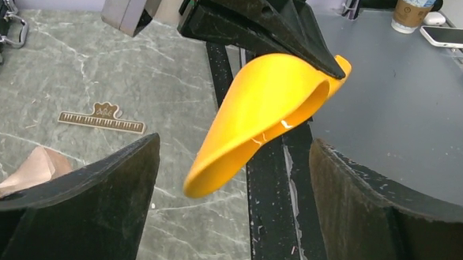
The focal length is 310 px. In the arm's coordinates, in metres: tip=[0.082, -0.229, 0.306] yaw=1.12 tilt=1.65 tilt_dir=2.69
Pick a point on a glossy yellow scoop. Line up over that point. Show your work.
Glossy yellow scoop: at (277, 91)
Spot straight below the gripper: (234, 143)
Gap right in the image ≈ 0.020 m
Gap up in the image ≈ 0.016 m
Image right, in the arm's axes = (cos(yaw), sin(yaw)) = (cos(1.12), sin(1.12)) = (0.436, 0.900)
Image up, in the arm's axes = (-sin(yaw), cos(yaw)) = (-0.900, 0.436)
Move = gap right × image right + gap up × image up = 0.020 × (0.436, 0.900) + 0.016 × (-0.900, 0.436) = (-0.006, 0.025) m
New position = tip + move = (0.082, -0.229) + (-0.006, 0.025) = (0.076, -0.204) m
Distance to move = √((-0.006)² + 0.025²) = 0.026 m
Lined up before the move (within 0.02 m)? 0.026 ≥ 0.02, so no
